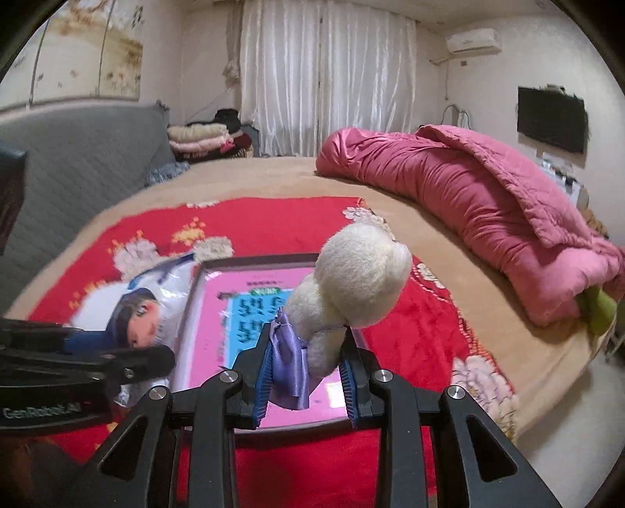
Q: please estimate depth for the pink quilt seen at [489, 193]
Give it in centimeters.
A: 46.1 cm
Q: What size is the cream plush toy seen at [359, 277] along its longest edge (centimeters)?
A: 6.0 cm
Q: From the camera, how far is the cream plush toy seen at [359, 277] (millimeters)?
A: 89 mm
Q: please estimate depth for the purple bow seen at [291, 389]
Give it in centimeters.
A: 9.3 cm
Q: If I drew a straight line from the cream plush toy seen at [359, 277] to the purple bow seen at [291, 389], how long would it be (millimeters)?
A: 54 mm
